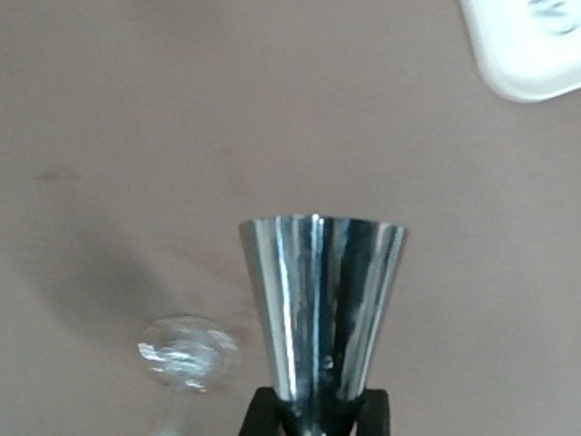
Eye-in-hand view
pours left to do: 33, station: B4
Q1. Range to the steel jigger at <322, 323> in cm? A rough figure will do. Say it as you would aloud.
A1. fourteen centimetres

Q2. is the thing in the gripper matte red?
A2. No, it's shiny and silver.

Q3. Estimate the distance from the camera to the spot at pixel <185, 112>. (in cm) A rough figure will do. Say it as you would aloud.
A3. thirty-eight centimetres

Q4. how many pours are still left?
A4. There are 33 pours left.

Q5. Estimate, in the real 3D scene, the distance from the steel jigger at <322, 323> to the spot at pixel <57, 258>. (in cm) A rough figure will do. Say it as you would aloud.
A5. thirty-four centimetres

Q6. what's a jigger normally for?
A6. measuring out liquid for drinks

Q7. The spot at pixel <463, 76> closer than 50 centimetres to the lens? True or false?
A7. true

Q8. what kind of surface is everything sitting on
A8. A plain brownish-grey surface with a few faint marks.

